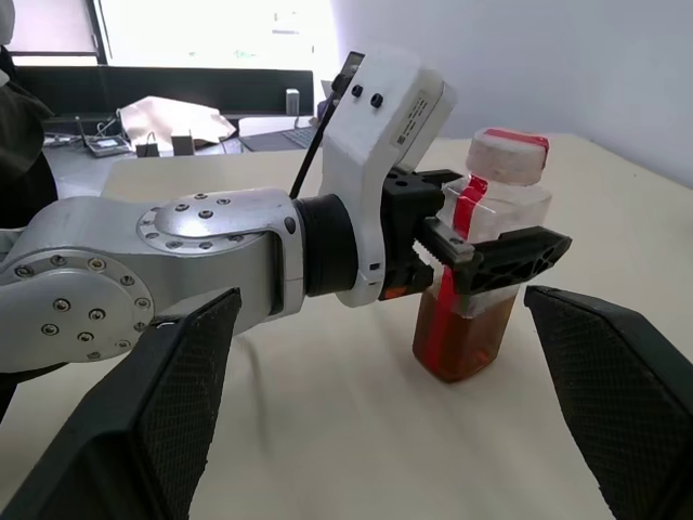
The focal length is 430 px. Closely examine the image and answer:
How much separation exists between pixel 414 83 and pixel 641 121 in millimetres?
713

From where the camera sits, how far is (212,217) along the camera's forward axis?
18.3cm

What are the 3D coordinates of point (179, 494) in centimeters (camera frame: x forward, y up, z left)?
(6.6, -3.6, 2.6)

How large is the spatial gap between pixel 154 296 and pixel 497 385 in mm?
232

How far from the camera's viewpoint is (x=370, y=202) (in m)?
0.188

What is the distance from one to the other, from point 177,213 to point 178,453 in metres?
0.136

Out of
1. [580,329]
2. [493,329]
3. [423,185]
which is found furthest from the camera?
[493,329]

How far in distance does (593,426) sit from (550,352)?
0.020 m

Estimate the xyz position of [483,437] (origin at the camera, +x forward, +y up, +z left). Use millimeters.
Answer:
(258, -105, -86)

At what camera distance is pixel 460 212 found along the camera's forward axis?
0.238 meters

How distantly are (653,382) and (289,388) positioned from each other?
0.786ft

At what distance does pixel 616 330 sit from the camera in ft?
0.236

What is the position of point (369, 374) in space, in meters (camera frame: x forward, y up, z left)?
(0.294, -0.076, -0.019)

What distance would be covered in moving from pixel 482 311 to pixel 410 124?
13.4cm

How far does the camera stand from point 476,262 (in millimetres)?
194

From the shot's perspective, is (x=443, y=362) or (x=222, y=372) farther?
(x=443, y=362)

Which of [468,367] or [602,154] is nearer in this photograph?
[468,367]

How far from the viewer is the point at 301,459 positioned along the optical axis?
239 millimetres

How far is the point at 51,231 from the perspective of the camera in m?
0.161

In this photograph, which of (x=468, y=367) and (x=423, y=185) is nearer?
(x=423, y=185)

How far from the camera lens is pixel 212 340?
0.275ft

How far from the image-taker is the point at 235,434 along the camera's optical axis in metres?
0.250

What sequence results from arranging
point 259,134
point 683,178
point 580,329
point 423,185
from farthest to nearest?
point 259,134
point 683,178
point 423,185
point 580,329
